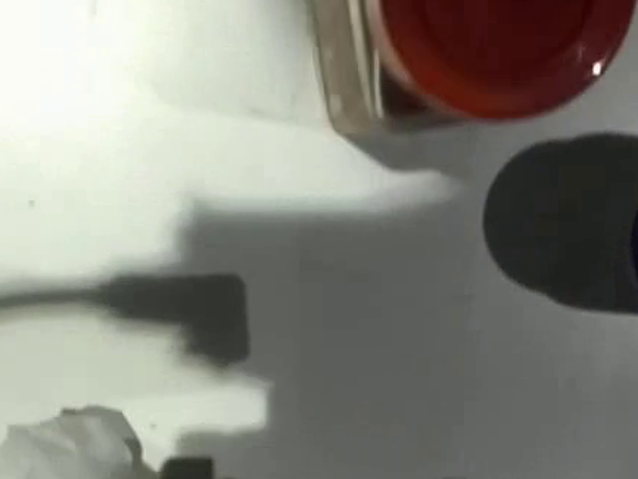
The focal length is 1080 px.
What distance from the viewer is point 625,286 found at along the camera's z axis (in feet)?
0.994

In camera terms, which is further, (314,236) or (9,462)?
(314,236)

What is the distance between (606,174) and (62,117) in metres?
0.146

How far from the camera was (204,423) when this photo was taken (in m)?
0.295

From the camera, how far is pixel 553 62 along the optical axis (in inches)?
7.26

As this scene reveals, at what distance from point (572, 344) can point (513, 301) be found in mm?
21

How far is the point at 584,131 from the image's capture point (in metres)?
0.297

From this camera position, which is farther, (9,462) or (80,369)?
(80,369)

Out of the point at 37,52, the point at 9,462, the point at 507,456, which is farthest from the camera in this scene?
the point at 507,456

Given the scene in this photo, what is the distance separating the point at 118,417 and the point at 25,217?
5.9cm

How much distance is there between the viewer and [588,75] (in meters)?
0.186

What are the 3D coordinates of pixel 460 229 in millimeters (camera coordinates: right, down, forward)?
(38, -2, 296)

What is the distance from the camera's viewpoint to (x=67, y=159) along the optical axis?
0.283 meters

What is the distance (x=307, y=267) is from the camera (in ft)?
0.962

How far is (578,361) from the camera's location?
11.98 inches

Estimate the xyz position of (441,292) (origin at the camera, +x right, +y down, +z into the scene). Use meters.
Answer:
(0.034, 0.015, 0.298)

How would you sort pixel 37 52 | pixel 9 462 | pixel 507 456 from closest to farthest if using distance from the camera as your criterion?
pixel 9 462 → pixel 37 52 → pixel 507 456

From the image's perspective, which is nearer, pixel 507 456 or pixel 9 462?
pixel 9 462

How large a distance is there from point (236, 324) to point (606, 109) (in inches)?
4.54

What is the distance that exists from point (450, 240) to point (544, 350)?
4.2 centimetres

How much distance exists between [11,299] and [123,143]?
51 millimetres

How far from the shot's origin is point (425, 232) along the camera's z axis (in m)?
0.295

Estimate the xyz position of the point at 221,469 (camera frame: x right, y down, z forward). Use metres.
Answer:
(-0.027, 0.064, 0.297)
